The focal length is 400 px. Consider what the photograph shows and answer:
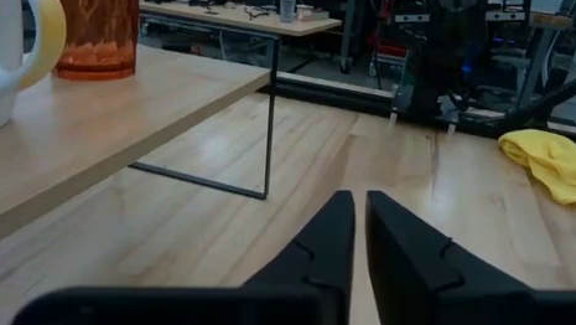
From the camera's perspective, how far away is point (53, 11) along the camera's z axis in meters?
0.188

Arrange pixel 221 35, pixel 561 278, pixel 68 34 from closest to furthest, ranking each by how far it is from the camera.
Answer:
pixel 68 34
pixel 561 278
pixel 221 35

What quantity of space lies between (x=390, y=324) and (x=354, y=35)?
4.610m

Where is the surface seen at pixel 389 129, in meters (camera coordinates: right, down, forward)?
(0.181, -0.058, 0.696)

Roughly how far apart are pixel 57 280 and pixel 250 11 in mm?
2627

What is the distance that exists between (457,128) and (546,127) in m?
0.187

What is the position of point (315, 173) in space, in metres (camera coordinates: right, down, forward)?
(0.037, 0.013, 0.528)

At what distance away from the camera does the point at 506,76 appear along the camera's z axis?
9.351ft

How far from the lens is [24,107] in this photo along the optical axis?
10.24 inches

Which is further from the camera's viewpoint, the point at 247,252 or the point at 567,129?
the point at 567,129

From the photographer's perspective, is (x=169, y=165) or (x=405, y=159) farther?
(x=405, y=159)

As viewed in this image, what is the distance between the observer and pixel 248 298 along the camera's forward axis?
37 millimetres

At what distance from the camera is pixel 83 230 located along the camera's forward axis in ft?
1.289

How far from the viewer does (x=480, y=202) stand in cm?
48.9

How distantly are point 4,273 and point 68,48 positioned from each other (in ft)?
0.602

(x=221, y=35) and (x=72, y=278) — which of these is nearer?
(x=72, y=278)

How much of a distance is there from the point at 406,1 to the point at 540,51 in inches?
93.80

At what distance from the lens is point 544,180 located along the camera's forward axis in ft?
1.751

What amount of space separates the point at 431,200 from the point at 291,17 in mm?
2196

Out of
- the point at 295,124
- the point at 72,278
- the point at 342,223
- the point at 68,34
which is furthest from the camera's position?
the point at 295,124

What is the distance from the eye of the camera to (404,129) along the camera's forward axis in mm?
702

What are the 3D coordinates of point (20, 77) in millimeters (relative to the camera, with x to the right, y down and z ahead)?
(-126, -41, 201)

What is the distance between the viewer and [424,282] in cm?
6.1
